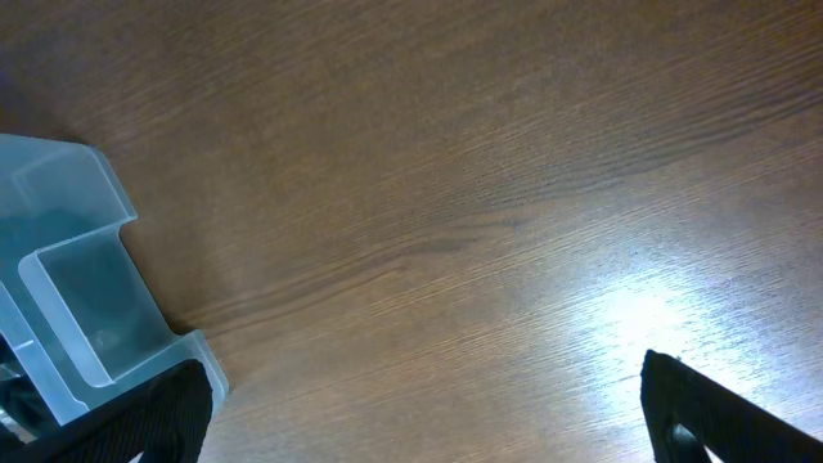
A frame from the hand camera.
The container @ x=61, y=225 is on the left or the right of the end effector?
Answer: Left.
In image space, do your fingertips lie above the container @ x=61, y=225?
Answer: No.
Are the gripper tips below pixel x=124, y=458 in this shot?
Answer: No.
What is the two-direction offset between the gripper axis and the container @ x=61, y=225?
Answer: 0.232 m left, 0.041 m down.
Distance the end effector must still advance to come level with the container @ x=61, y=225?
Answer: Roughly 0.178 m.
